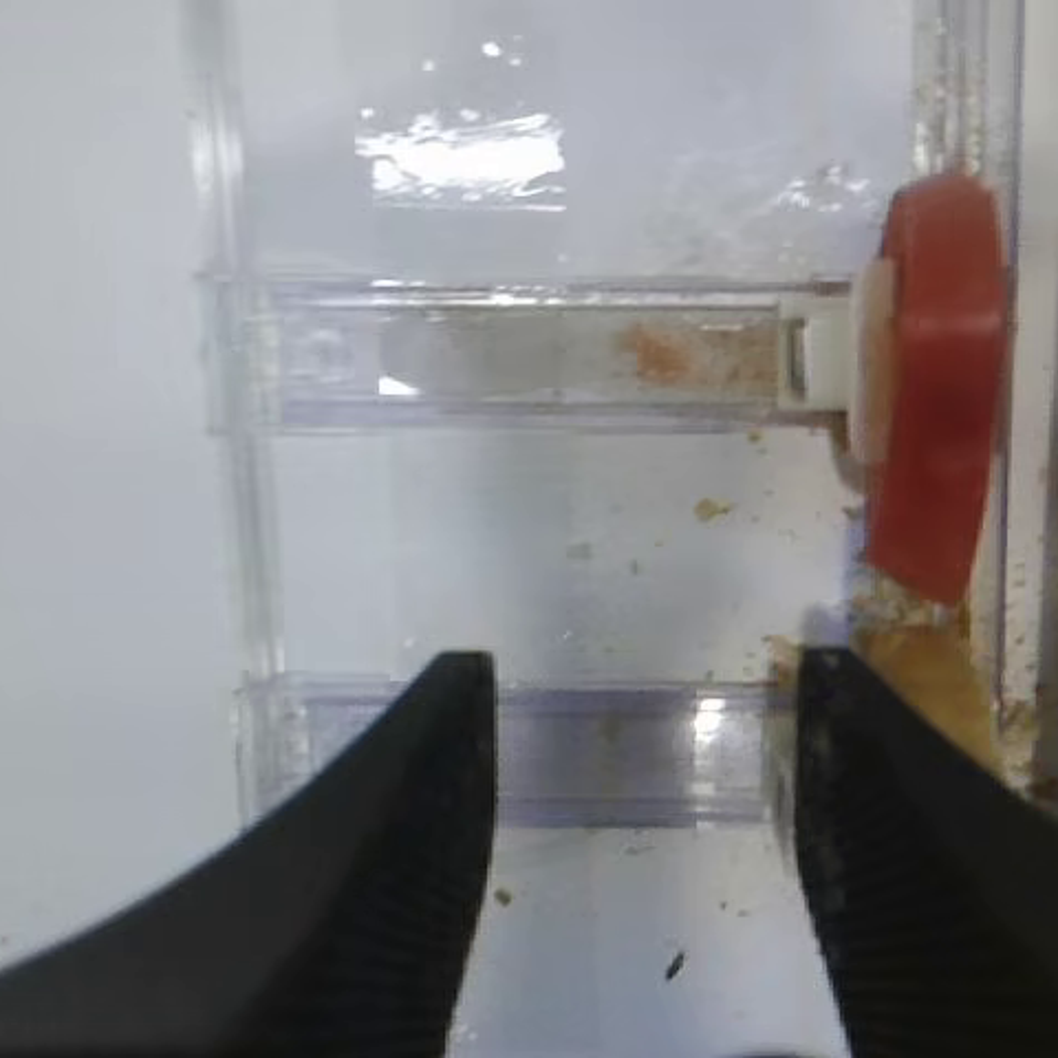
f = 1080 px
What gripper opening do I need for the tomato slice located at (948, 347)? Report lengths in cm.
Width-wise, the tomato slice located at (948, 347) comes in at 1.7 centimetres.
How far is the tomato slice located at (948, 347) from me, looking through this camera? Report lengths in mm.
From the viewpoint of this photo, the tomato slice located at (948, 347) is 182 millimetres away.
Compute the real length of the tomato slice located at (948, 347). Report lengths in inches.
The longest side of the tomato slice located at (948, 347) is approximately 3.1 inches.
